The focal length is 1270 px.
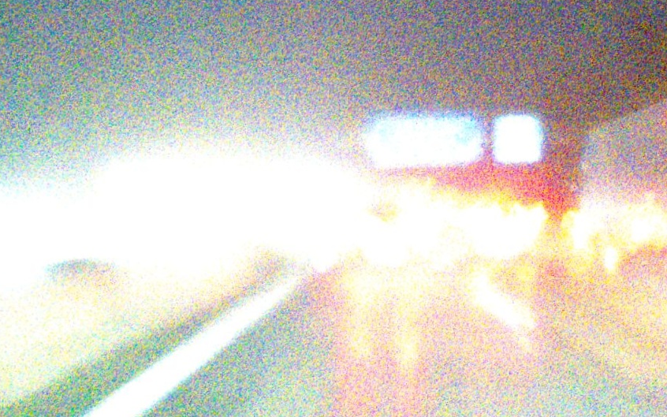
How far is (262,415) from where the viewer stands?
32.0 feet

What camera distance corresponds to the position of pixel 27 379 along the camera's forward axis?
10.7 metres

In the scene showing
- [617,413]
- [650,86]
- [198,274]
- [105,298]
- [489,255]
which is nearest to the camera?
[617,413]

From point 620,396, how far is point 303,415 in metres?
2.93

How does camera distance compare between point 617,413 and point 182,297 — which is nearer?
point 617,413

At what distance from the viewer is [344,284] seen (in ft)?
97.0

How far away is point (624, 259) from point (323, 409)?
26.9m

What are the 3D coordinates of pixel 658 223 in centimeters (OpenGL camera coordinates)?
(768, -34, -2965)

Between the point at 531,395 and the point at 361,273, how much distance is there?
18.9m

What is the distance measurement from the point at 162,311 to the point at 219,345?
279 centimetres

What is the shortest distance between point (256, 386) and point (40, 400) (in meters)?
1.94

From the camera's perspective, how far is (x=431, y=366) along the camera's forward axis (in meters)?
12.7

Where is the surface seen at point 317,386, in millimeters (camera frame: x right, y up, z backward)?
(-135, -1490, -11210)

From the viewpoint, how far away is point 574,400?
1053 cm

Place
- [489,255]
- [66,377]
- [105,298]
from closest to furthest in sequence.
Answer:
[66,377] → [105,298] → [489,255]

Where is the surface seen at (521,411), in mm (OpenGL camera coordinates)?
(1453, -1499, -9752)

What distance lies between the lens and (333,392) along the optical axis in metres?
10.9

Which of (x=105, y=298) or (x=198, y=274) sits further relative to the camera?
(x=198, y=274)

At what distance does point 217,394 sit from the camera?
10739 mm

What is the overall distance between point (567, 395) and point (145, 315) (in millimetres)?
6666

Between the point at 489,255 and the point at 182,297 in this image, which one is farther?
the point at 489,255

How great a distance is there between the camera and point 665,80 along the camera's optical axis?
80.9ft

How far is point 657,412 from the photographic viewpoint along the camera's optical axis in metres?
9.82
